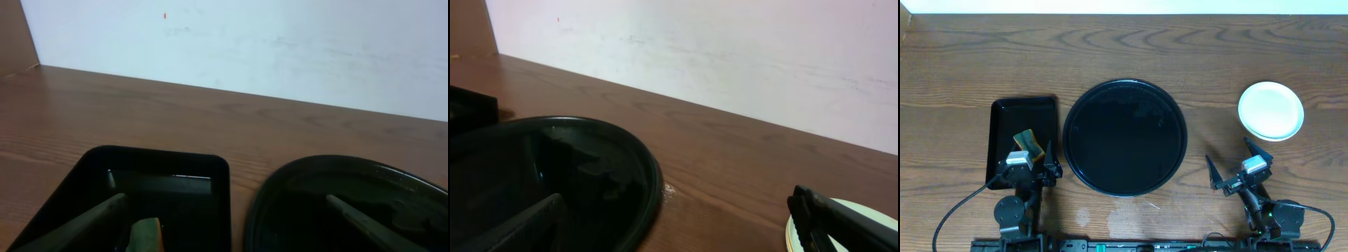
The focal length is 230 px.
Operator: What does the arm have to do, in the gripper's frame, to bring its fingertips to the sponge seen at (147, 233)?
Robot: 3.0 inches left, then 4.8 inches down, then 3.3 inches forward
